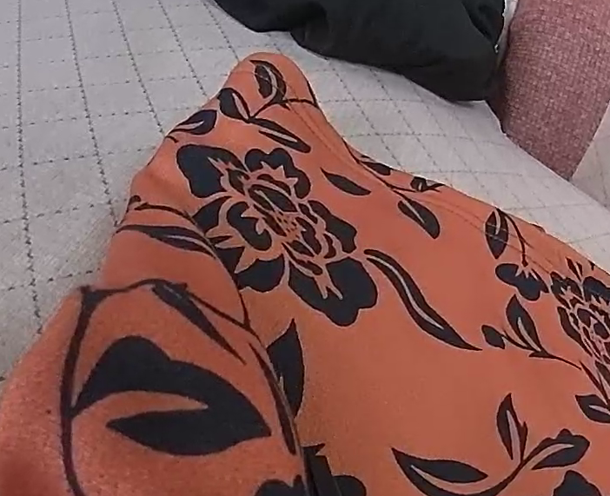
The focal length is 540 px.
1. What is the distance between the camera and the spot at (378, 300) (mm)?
167mm
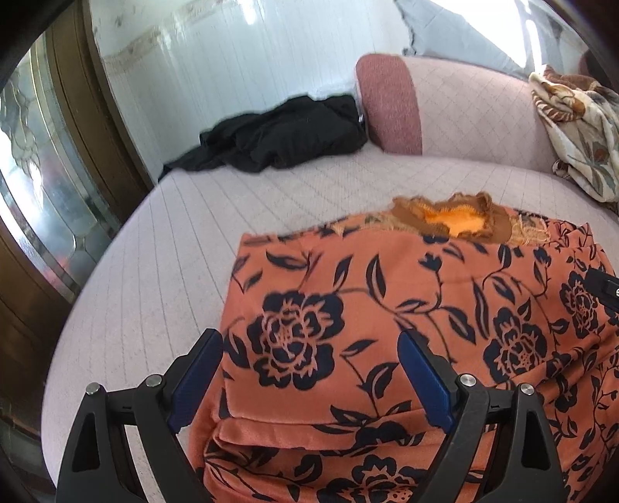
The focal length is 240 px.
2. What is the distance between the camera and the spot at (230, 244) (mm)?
274mm
